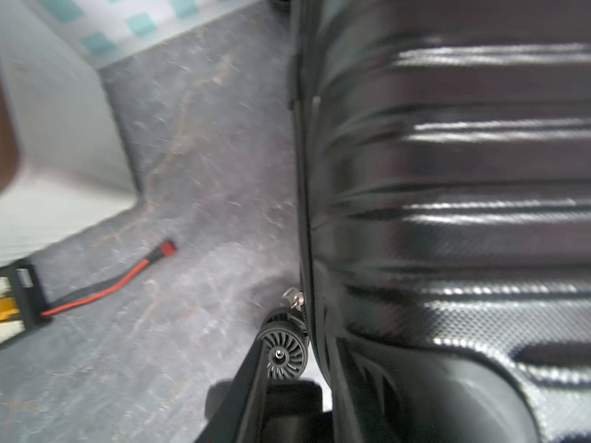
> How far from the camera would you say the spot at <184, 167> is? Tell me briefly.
I'd estimate 0.280 m.
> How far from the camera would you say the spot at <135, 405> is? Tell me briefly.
I'd estimate 0.261 m.
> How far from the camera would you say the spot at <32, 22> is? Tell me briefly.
I'd estimate 0.190 m.
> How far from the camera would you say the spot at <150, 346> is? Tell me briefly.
I'd estimate 0.266 m.
